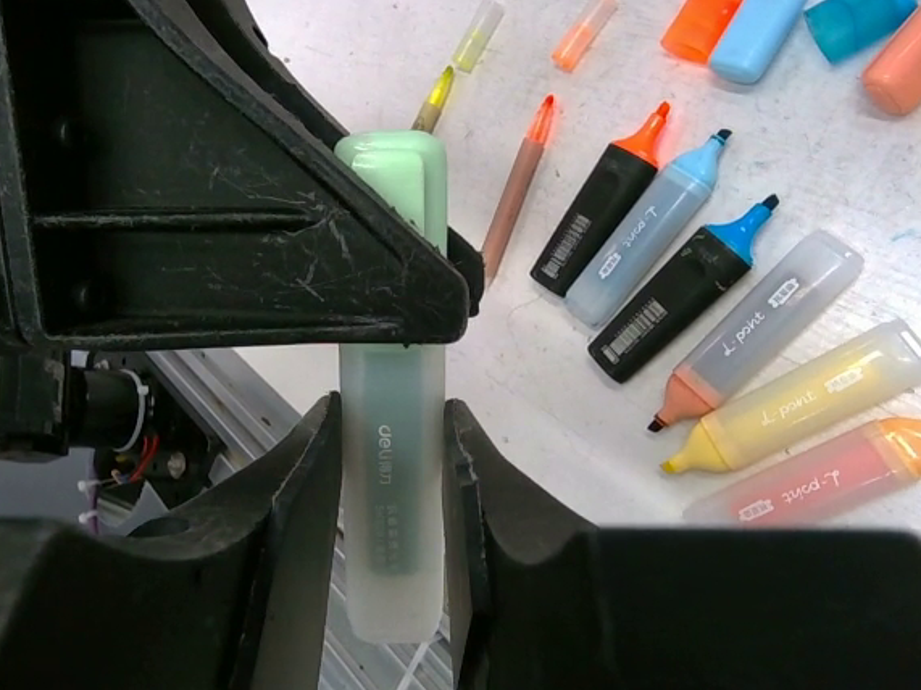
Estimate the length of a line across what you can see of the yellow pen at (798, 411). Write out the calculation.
Real size ≈ 2.3 cm
Edge pixels: (781, 377), (809, 433)
Apparent size = √((809 − 781)² + (433 − 377)²) = 63 px
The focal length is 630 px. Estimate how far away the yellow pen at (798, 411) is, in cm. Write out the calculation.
Depth = focal length × real size / apparent size = 630 × 2.3 / 63 = 23.0 cm
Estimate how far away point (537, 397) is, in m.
0.32
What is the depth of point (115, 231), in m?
0.12
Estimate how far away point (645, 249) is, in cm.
28.1
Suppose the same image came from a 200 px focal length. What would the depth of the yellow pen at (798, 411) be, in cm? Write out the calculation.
Depth = focal length × real size / apparent size = 200 × 2.3 / 63 = 7.3 cm
